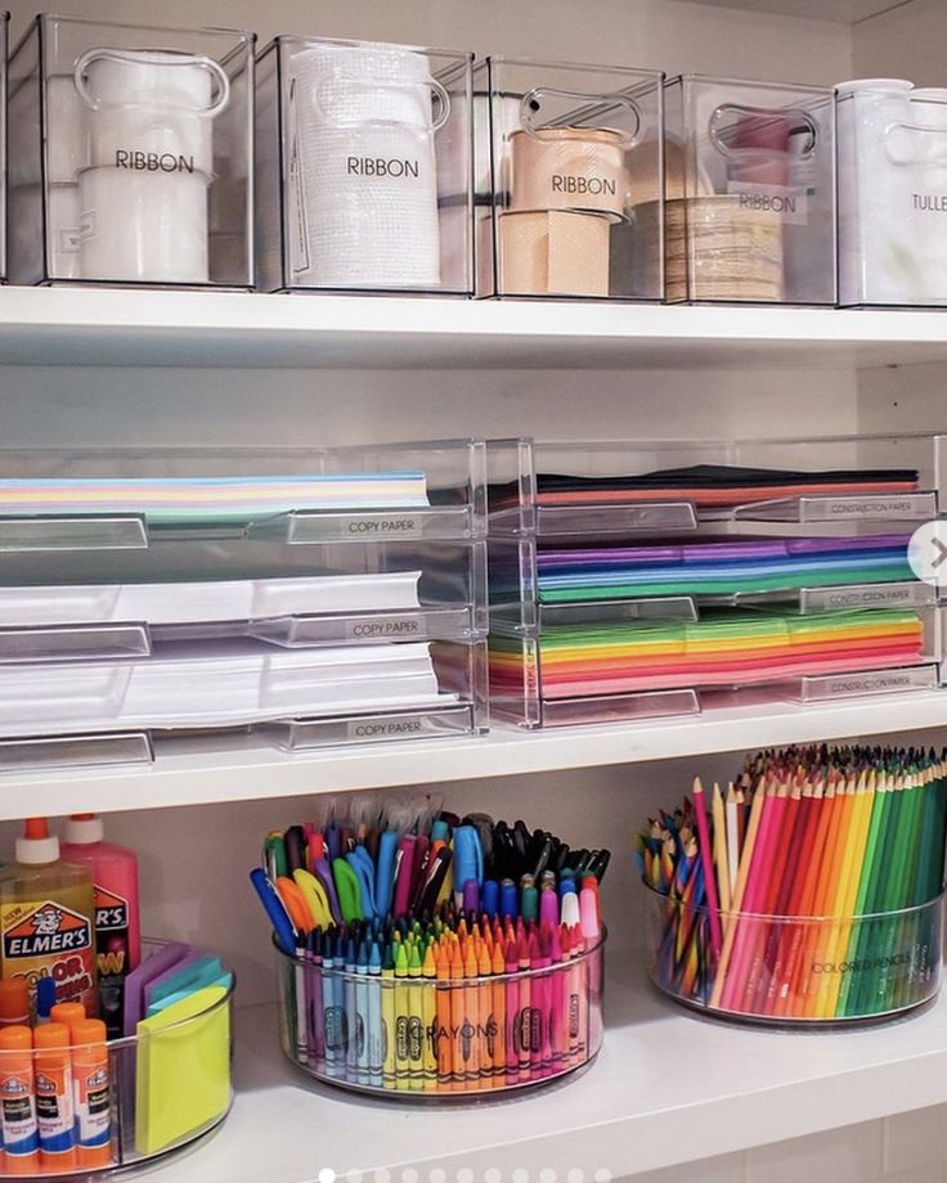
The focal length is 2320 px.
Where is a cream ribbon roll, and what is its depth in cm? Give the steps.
Position in the image: (570, 170)
Edges: (510, 165), (628, 175)
Size in the image = √((628 - 510)² + (175 - 165)²) = 118 px
Physical size ≈ 7.4 cm
Depth = focal length × physical size / size in the image = 2320 × 7.4 / 118 = 145.5 cm
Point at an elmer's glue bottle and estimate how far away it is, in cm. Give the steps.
Position in the image: (108, 909)
Edges: (93, 814), (121, 1033)
Size in the image = √((121 - 93)² + (1033 - 814)²) = 221 px
Physical size ≈ 14.4 cm
Depth = focal length × physical size / size in the image = 2320 × 14.4 / 221 = 151.2 cm
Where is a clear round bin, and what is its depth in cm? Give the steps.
Position in the image: (440, 1026)
Edges: (281, 1031), (600, 1024)
Size in the image = √((600 - 281)² + (1031 - 1024)²) = 319 px
Physical size ≈ 20.4 cm
Depth = focal length × physical size / size in the image = 2320 × 20.4 / 319 = 148.4 cm
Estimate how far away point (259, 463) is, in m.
1.49
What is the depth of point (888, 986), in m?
1.60
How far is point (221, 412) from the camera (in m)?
1.62
